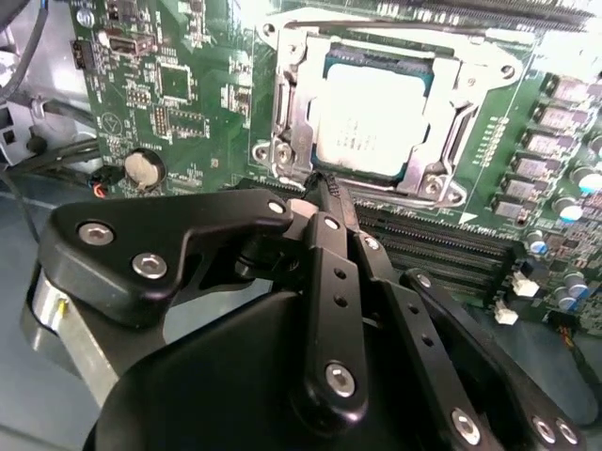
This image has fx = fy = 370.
In camera coordinates, the metal-framed socket at pixel (283,123) has a depth of 6.6 inches.
In the comparison between the cpu at pixel (369,115) and the spot at pixel (213,159), the closer to the camera is the cpu at pixel (369,115).
The actual distance between the cpu at pixel (369,115) and the green motherboard at pixel (189,85) is close to 3.4 inches.
Relative to the camera, the spot at pixel (193,152) sits at a depth of 7.7 inches.
